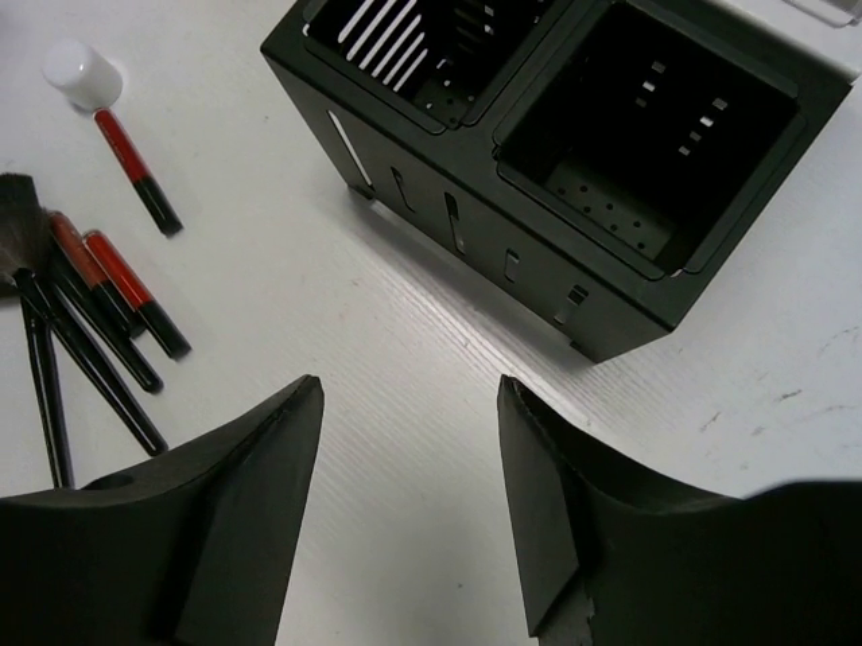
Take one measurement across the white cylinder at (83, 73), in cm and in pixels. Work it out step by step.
True size ≈ 3.4 cm
Opposite edges: (66, 95), (99, 54)
Size in pixels = sqrt((99 - 66)^2 + (95 - 54)^2) = 53 px
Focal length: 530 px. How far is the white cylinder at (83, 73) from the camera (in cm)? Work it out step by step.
Depth = focal length * true size / size in pixels = 530 * 3.4 / 53 = 34.0 cm
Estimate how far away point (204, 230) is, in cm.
33.6
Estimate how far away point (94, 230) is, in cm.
33.6
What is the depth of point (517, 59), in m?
0.188
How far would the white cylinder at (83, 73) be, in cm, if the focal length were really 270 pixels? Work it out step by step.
Depth = focal length * true size / size in pixels = 270 * 3.4 / 53 = 17.3 cm
